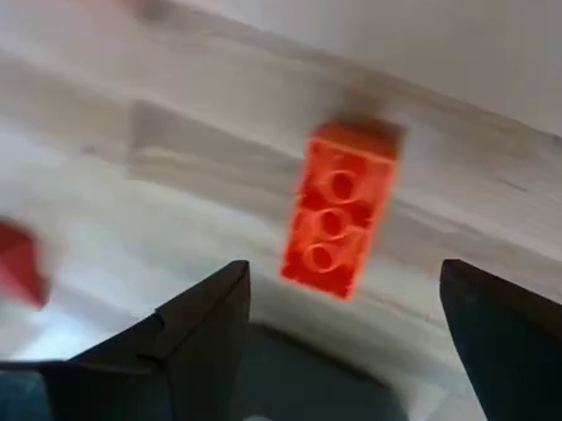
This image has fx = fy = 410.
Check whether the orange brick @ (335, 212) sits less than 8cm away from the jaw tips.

Yes.

